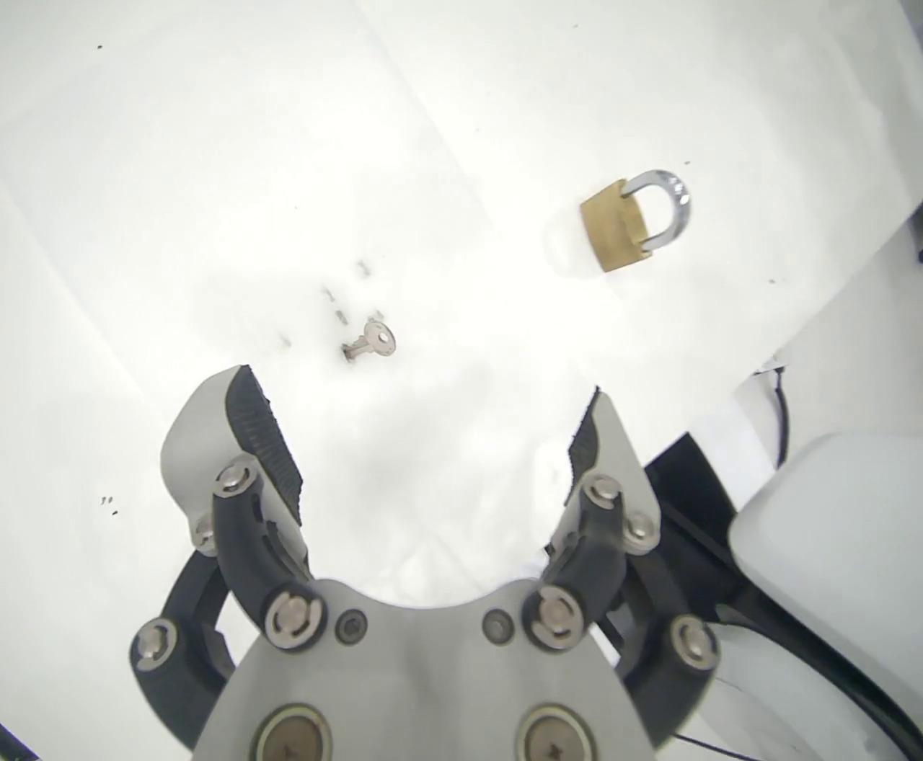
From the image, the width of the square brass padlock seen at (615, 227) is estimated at 5.8cm.
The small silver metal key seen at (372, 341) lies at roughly 19.0cm from the camera.
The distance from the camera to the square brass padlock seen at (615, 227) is 18.9cm.
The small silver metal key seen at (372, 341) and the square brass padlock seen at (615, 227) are 15.0cm apart.
